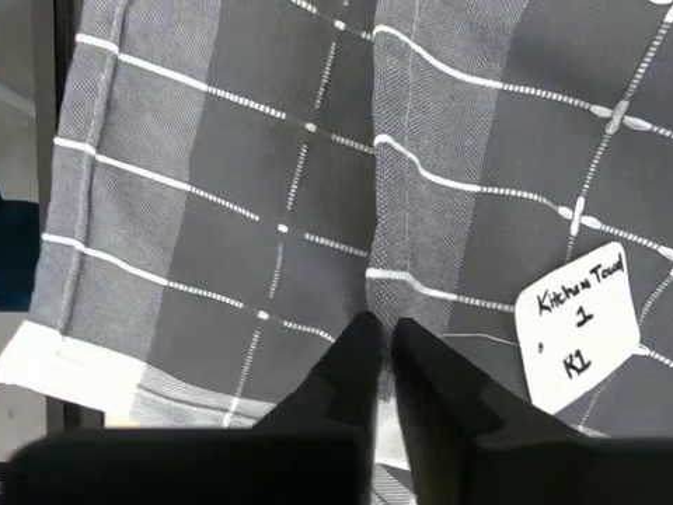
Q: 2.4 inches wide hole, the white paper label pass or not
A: Yes.
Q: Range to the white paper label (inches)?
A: 5.8 inches.
